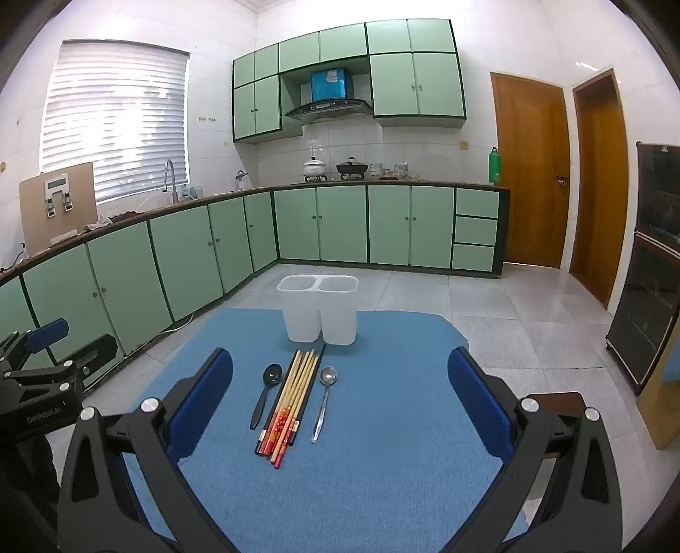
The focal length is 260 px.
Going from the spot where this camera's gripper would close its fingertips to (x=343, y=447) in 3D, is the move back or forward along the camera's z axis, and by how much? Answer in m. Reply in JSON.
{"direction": "forward", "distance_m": 0.163}

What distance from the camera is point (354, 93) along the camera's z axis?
2.22 metres

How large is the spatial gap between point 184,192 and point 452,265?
240.8 centimetres

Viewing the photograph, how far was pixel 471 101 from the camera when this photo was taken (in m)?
1.87

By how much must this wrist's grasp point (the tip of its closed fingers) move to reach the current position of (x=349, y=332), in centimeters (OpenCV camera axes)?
(1.5, 6.9, 37.1)

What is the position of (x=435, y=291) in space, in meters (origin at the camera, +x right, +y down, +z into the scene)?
(0.698, 0.099, 1.845)

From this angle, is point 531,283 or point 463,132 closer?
point 531,283

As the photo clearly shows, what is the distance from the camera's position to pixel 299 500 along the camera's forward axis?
21.7 centimetres

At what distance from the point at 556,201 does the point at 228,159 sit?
3.48m

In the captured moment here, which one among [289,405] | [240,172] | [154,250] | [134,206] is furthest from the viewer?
[240,172]

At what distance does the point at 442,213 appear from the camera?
194.0 centimetres

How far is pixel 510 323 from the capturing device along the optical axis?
53.15 inches

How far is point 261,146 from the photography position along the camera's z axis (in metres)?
2.76

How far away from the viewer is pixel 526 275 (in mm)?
2019

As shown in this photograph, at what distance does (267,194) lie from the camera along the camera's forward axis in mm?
2326

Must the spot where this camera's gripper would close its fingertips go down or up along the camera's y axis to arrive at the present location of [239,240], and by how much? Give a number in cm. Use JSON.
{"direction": "up", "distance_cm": 33.6}

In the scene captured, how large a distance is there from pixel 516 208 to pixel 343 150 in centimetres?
188.7

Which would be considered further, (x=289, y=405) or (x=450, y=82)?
(x=450, y=82)

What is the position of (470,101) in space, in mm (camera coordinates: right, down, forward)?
(1251, -1713, 1876)

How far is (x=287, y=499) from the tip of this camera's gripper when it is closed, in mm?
245

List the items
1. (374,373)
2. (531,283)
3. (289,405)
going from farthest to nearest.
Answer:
(531,283)
(374,373)
(289,405)

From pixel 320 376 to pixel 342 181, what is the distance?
1.98 meters

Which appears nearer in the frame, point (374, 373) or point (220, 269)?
point (374, 373)

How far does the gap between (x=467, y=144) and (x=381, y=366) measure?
96.74 inches

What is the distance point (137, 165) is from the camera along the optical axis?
56.32 inches

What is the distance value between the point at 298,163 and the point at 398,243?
1.49 meters

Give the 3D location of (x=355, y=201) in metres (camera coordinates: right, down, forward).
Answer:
(0.115, -0.650, 2.146)
